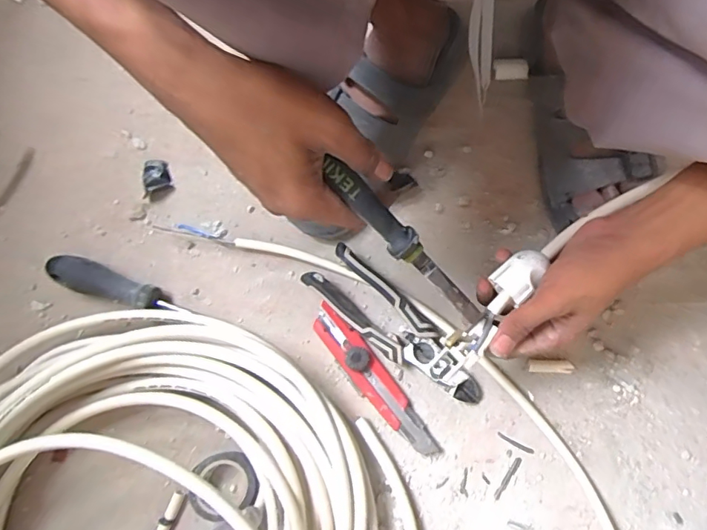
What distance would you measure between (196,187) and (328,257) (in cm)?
15.6

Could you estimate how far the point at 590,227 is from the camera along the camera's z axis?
34.6 cm

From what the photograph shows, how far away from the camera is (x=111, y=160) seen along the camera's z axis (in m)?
0.56

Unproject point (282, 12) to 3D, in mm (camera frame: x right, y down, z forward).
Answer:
(-32, -125, 264)

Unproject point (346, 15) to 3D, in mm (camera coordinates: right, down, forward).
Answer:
(-1, -147, 307)

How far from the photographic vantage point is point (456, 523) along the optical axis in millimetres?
414

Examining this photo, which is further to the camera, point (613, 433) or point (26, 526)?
point (26, 526)

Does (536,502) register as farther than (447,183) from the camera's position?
No

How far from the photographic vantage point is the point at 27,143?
58.5 centimetres

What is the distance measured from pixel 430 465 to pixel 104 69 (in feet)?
1.76

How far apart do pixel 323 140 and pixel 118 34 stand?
0.347ft

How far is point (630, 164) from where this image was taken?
0.43m

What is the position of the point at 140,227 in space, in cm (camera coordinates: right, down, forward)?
(-20.3, -3.6, 53.8)

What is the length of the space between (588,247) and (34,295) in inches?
19.99

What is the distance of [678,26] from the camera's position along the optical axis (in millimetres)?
234

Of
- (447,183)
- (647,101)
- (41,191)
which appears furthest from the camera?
(41,191)

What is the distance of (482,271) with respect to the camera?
1.567 feet

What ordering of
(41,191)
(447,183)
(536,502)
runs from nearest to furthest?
(536,502), (447,183), (41,191)

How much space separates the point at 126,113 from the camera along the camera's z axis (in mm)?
576

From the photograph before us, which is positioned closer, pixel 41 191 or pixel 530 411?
pixel 530 411

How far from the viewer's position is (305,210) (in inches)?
12.20

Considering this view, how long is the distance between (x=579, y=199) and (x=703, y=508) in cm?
29.6

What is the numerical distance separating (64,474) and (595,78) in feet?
1.83
